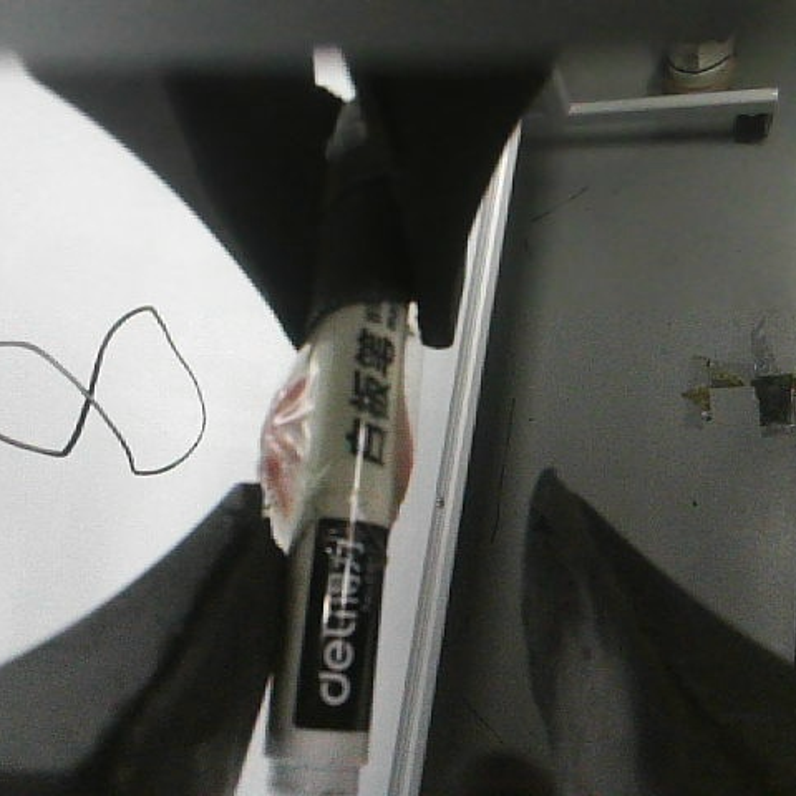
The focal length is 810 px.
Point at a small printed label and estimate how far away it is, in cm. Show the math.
Position in the image: (334, 700)
Edges: (307, 622), (376, 629)
Apparent size = sqrt((376 - 307)^2 + (629 - 622)^2) = 69 px
Actual size: about 1.0 cm
Distance = focal length * actual size / apparent size = 810 * 1.0 / 69 = 11.7 cm
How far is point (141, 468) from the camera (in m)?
0.349
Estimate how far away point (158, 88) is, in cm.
9.5
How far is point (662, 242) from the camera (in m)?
1.206
